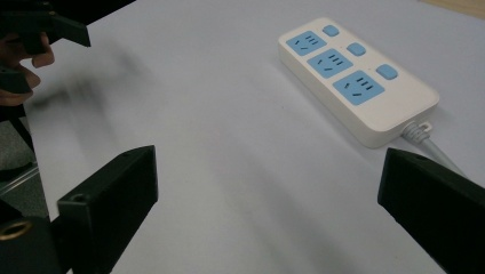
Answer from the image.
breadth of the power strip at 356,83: 7.7 cm
